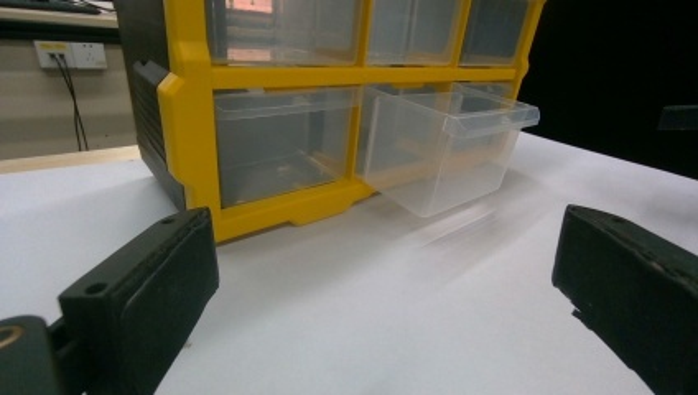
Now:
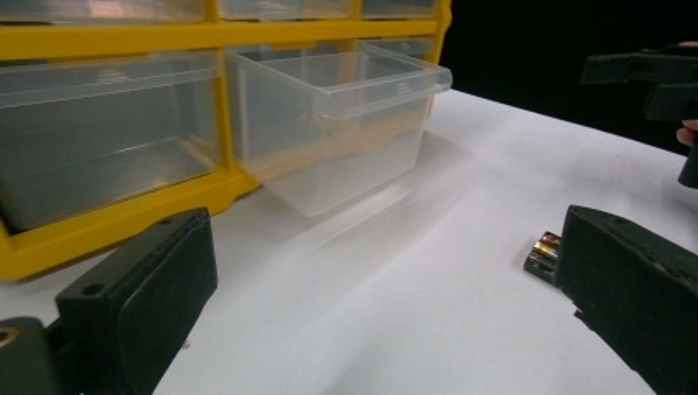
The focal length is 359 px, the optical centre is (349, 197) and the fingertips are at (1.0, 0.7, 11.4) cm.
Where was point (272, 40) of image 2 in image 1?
[395, 80]
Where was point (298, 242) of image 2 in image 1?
[408, 240]
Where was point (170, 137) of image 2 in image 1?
[299, 153]
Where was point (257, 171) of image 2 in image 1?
[376, 182]
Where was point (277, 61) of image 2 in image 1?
[404, 96]
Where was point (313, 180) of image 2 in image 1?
[430, 187]
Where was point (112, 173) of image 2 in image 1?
[267, 175]
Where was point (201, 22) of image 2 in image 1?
[352, 66]
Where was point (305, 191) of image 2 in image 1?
[421, 197]
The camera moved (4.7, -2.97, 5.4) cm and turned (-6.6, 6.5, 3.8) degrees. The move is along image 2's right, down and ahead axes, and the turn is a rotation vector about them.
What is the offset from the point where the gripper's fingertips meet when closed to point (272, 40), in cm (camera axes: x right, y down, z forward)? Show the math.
Match in image 1: (395, 80)
Lens distortion: small
With the camera's turn undone = (395, 80) rotated by (6.6, -6.5, -3.8) degrees = (346, 32)
Shift in x = 346 − 272 = 74 px
Pixels from centre = 346 − 349 = -3 px
Depth = (focal length × move right − pixels from centre × move ahead) ÷ shift = (359 × 4.7 − (-3) × 5.4) ÷ 74 = (1687.3 − (-16.2)) ÷ 74 = 1703.5 ÷ 74 = 23.0 cm
Right of the camera = (x − centre x) × depth ÷ focal length = (272 − 349) × 23.0 ÷ 359 = -4.9 cm
Down from the camera = (y − centre y) × depth ÷ focal length = (40 − 197) × 23.0 ÷ 359 = -10.1 cm
Offset = (right, down, depth) − fingertips = (-4.9, -10.1, 23.0) − (1.0, 0.7, 11.4) = (-5.9, -10.8, 11.6) cm
Between the fingers? no
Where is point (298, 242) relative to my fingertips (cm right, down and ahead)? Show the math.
Match in image 1: (408, 240)
Lens distortion: small
With the camera's turn undone = (408, 240) rotated by (6.6, -6.5, -3.8) degrees = (368, 196)
Shift in x = 368 − 298 = 70 px
Pixels from centre = 368 − 349 = 19 px
Depth = (focal length × move right − pixels from centre × move ahead) ÷ shift = (359 × 4.7 − 19 × 5.4) ÷ 70 = (1687.3 − 102.6) ÷ 70 = 1584.7 ÷ 70 = 22.6 cm
Right of the camera = (x − centre x) × depth ÷ focal length = (298 − 349) × 22.6 ÷ 359 = -3.2 cm
Down from the camera = (y − centre y) × depth ÷ focal length = (242 − 197) × 22.6 ÷ 359 = 2.8 cm
Offset = (right, down, depth) − fingertips = (-3.2, 2.8, 22.6) − (1.0, 0.7, 11.4) = (-4.2, 2.1, 11.2) cm
Between the fingers? no
